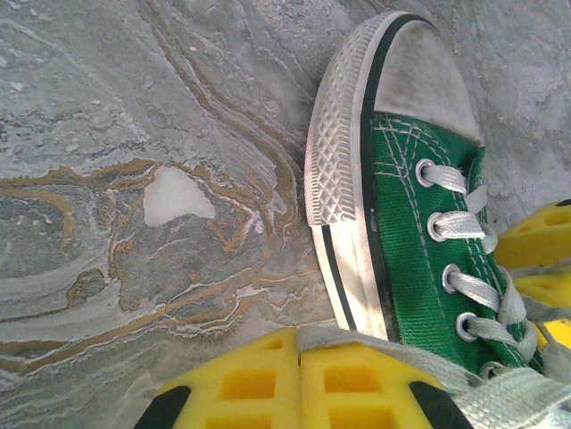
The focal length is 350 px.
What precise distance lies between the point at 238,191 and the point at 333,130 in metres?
0.039

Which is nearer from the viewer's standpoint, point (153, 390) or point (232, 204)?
point (153, 390)

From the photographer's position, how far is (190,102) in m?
0.115

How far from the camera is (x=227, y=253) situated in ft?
0.365

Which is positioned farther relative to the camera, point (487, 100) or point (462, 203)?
point (487, 100)

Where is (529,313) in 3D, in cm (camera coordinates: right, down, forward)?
(8.2, 3.3, 11.8)

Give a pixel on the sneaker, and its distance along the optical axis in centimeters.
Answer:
(401, 205), 10.8 centimeters

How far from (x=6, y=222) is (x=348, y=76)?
0.359ft

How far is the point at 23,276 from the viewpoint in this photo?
81 millimetres

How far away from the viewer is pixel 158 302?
0.096 meters

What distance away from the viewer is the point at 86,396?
0.083 meters

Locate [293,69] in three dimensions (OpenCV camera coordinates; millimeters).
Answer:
(1, -61, 145)

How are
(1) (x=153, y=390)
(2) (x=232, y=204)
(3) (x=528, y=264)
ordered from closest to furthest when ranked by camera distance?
1. (1) (x=153, y=390)
2. (2) (x=232, y=204)
3. (3) (x=528, y=264)

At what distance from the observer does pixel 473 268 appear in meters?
0.117

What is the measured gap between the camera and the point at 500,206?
22.7cm

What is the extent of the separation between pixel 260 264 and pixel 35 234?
6.3 cm

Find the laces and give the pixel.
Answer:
(460, 223)

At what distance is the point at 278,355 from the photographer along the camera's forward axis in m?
0.074
